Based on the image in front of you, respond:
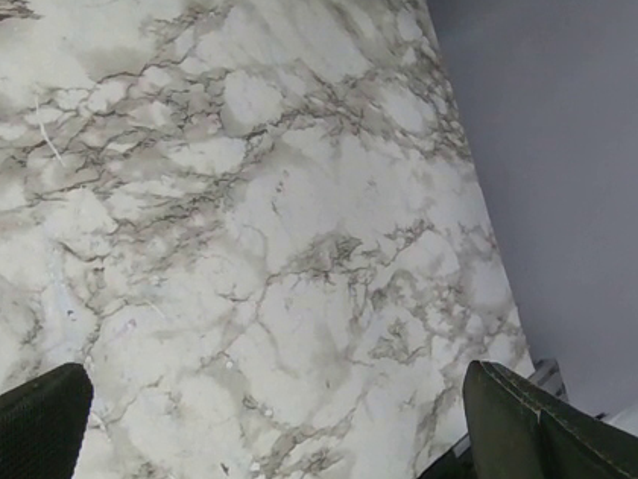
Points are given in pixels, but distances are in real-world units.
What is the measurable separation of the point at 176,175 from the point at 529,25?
1.804 feet

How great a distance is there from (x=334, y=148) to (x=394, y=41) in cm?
21.1

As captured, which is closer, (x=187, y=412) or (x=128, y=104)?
(x=187, y=412)

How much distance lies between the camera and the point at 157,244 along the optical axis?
40.2 cm

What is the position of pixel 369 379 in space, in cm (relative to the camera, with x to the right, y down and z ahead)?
(4.1, 11.5, 53.5)

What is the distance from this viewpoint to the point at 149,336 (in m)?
0.38

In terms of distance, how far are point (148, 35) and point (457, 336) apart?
1.368 ft

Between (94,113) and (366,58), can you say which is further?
(366,58)

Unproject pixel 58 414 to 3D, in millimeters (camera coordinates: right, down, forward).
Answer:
(-52, 35, 127)

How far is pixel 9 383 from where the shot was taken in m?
0.31

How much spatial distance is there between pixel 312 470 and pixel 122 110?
0.893 feet

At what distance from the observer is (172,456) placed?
36.7 centimetres

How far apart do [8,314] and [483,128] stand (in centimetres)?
66.9

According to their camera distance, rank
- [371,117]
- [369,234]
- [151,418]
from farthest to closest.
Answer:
1. [371,117]
2. [369,234]
3. [151,418]

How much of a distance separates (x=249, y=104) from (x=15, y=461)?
16.73 inches

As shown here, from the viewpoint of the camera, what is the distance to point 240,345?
0.43 meters

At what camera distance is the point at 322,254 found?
0.53 m

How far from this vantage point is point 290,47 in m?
0.57

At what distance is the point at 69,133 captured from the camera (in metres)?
0.37

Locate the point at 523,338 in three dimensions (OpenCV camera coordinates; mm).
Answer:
(251, 122, 807)

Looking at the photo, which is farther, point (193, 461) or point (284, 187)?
point (284, 187)

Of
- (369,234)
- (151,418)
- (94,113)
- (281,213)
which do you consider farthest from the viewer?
(369,234)

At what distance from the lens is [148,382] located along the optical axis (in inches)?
14.50
